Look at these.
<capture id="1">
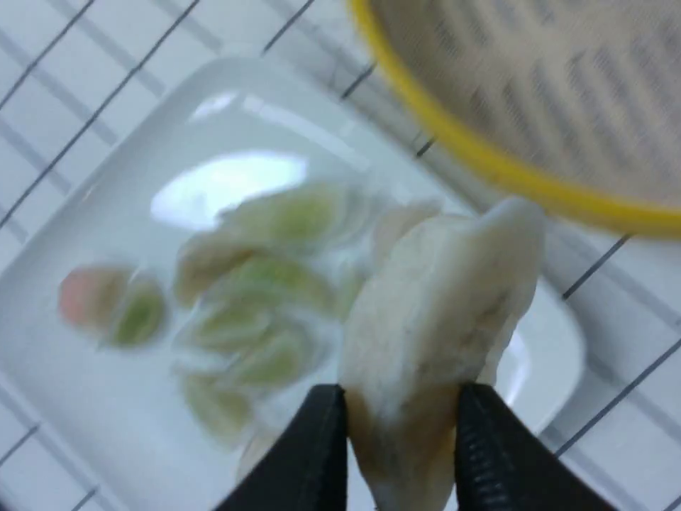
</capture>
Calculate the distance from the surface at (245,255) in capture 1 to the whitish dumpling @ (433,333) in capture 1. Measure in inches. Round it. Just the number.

8

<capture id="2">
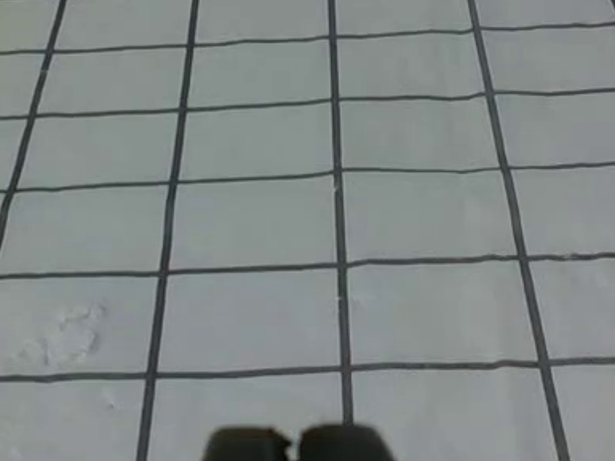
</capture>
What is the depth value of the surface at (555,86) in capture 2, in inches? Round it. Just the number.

17

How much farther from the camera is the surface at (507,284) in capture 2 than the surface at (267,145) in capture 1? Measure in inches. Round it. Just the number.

3

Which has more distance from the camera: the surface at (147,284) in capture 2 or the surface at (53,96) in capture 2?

surface at (53,96) in capture 2

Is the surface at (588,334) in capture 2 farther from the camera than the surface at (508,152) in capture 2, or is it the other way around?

surface at (508,152) in capture 2

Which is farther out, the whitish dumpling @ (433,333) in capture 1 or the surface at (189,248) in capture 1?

surface at (189,248) in capture 1

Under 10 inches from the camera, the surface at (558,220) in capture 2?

No.

